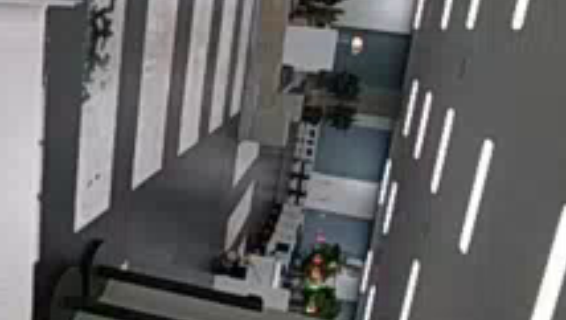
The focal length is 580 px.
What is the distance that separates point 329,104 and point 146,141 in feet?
36.523

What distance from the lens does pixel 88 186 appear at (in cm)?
263.2

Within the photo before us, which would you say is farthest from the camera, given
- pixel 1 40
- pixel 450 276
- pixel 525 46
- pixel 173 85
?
pixel 450 276

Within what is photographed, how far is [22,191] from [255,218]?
9.733 meters

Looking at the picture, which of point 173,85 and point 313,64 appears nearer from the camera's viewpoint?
point 173,85

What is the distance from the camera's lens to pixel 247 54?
6464 mm

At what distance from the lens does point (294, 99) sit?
339.21 inches

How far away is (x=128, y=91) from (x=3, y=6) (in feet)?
8.171

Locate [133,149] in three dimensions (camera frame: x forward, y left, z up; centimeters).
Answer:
(319.7, 86.0, 6.1)

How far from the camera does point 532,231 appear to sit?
470.1 cm

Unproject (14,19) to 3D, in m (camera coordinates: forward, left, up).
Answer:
(0.547, 0.273, 0.144)

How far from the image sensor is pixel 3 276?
610 mm

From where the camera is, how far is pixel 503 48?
256.58 inches

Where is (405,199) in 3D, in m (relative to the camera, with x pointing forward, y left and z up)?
(10.944, -2.161, -0.721)

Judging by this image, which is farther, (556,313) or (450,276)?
(450,276)

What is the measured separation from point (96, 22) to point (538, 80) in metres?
4.103

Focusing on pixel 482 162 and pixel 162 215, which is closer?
pixel 162 215

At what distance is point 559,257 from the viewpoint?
4.115 metres

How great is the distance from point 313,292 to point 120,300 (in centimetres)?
806.7

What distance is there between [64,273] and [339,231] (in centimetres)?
1237.5

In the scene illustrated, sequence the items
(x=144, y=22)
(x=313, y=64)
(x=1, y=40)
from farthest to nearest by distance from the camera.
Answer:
(x=313, y=64)
(x=144, y=22)
(x=1, y=40)

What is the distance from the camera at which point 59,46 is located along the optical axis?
83.66 inches

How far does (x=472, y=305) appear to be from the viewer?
590.8 centimetres
